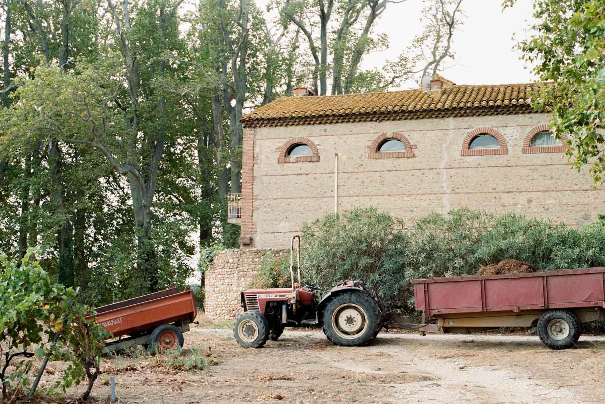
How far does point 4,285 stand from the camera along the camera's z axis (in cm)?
652

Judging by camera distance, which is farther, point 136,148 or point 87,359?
point 136,148

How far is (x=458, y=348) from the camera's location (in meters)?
12.4

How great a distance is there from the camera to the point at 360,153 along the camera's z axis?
21.9 m

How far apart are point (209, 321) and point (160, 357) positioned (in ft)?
35.3

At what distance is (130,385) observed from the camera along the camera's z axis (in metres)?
8.16

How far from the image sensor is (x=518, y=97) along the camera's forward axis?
68.5 feet

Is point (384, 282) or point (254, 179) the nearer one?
point (384, 282)

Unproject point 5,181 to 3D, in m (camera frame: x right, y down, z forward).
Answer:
(-14.60, -1.00, 30.92)

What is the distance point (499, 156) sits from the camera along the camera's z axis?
20938mm

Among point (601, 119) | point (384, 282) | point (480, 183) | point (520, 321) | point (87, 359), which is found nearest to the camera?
point (87, 359)

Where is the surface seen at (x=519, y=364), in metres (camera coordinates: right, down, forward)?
(3.35, 2.51, 9.73)

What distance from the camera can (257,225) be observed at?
2228 cm

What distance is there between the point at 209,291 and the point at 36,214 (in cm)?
1180

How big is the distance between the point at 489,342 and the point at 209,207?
20353 millimetres

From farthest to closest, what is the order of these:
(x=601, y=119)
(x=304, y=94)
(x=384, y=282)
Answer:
(x=304, y=94), (x=384, y=282), (x=601, y=119)

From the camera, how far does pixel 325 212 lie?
71.6 feet

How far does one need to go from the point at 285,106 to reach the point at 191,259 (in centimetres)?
1192

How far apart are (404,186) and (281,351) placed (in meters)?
10.7

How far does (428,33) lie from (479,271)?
2343 centimetres

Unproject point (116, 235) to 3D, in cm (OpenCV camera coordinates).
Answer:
(-966, 172, 3269)

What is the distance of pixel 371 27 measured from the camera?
112 ft
